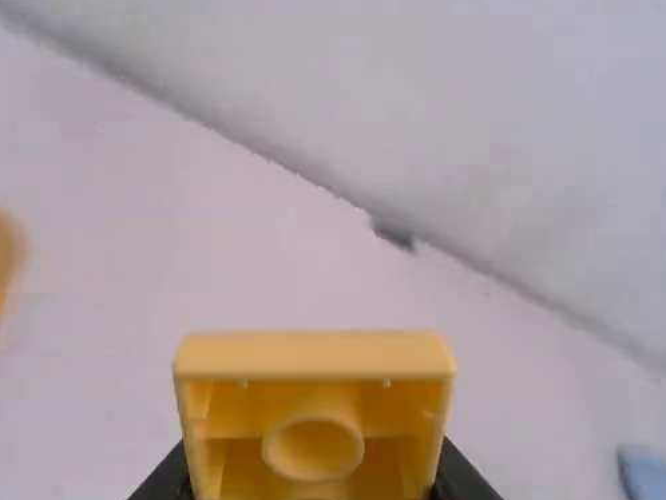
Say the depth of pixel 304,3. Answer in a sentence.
I'd estimate 0.448 m.
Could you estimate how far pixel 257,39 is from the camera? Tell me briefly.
Looks like 0.473 m.
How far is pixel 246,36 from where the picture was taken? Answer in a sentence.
Pixel 246,36 sits about 0.471 m away.
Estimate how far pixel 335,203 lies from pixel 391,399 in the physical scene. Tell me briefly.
0.515 m
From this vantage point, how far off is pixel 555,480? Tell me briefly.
Depth: 0.580 m.
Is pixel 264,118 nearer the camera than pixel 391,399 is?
no
